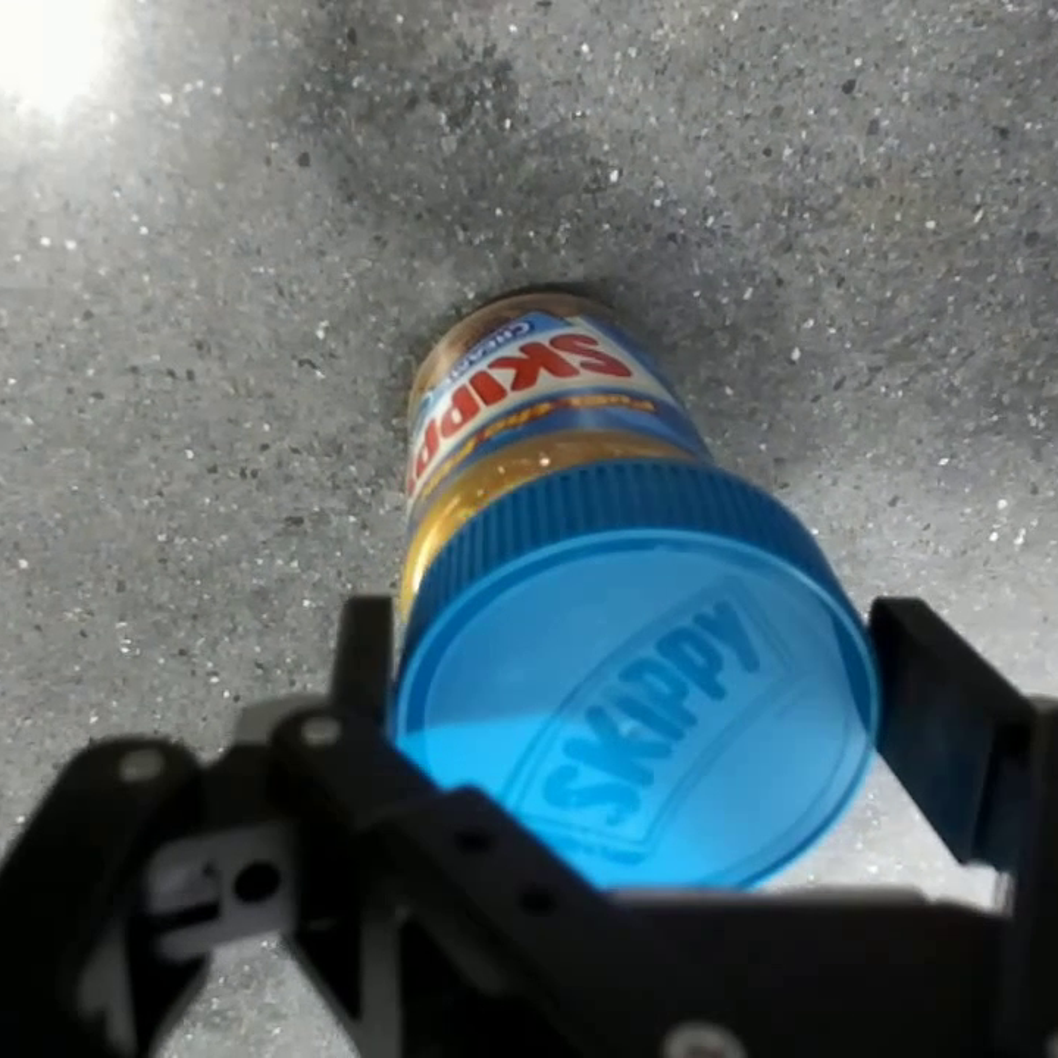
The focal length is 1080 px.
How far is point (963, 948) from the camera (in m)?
0.09
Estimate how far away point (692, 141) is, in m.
0.28
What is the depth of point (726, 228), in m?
0.29
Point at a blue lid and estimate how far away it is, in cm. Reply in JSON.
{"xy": [637, 670], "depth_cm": 16.3}
